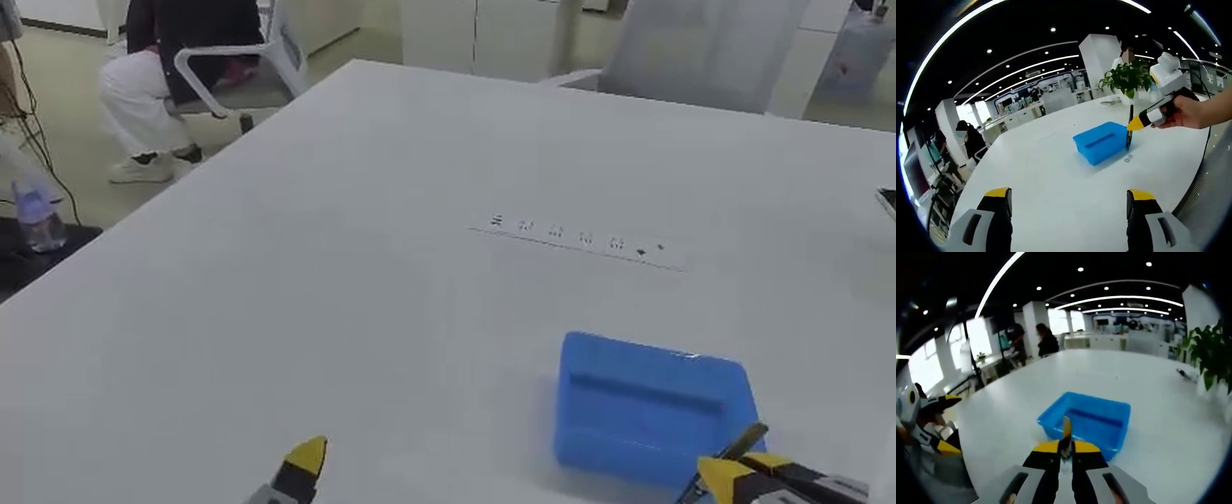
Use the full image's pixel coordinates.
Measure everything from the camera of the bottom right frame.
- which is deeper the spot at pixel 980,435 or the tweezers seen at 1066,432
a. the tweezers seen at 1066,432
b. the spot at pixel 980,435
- b. the spot at pixel 980,435
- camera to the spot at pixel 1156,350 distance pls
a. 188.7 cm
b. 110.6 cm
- b. 110.6 cm
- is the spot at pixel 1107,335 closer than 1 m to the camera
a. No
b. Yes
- a. No
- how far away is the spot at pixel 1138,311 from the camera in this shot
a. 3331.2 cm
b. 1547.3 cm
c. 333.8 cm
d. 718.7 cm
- c. 333.8 cm
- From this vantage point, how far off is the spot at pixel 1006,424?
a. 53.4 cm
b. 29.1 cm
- b. 29.1 cm
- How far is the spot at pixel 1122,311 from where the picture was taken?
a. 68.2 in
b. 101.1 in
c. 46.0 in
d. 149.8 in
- d. 149.8 in
